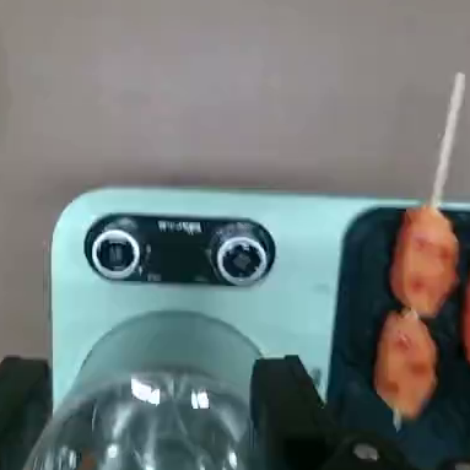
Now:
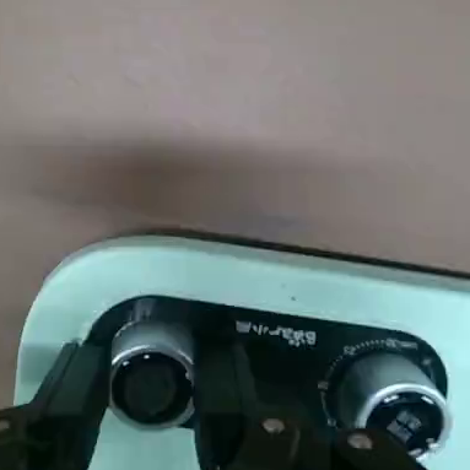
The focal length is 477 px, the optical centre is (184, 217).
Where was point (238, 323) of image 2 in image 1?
[159, 222]
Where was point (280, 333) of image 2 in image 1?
[181, 225]
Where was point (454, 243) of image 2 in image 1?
[296, 176]
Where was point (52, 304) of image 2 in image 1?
[68, 223]
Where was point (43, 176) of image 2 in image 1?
[59, 165]
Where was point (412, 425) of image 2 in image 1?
[246, 260]
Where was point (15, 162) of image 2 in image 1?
[43, 160]
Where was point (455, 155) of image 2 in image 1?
[287, 125]
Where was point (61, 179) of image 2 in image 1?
[69, 166]
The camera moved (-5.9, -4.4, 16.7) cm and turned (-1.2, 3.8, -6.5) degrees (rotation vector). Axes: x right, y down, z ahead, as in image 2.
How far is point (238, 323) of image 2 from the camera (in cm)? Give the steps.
Match in image 1: (159, 222)
Lens distortion: small
With the camera's turn undone = (159, 222) rotated by (1.2, -3.8, 6.5) degrees = (127, 207)
Shift in y = 207 - 323 = -116 px
Pixels from centre = 207 - 217 = -10 px
Depth = (focal length * move down - pixels from centre * move ahead) / shift = (477 * (-4.4) - (-10) * 16.7) / (-116) = (-2098.8 - (-167)) / (-116) = -1931.8 / (-116) = 16.7 cm
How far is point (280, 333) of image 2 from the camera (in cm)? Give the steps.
Match in image 1: (181, 225)
Lens distortion: small
With the camera's turn undone = (181, 225) rotated by (1.2, -3.8, 6.5) degrees = (149, 213)
Shift in x = 149 - 280 = -131 px
Pixels from centre = 149 - 184 = -35 px
Depth = (focal length * move right - pixels from centre * move ahead) / shift = (477 * (-5.9) - (-35) * 16.7) / (-131) = (-2814.3 - (-584.5)) / (-131) = -2229.8 / (-131) = 17.0 cm
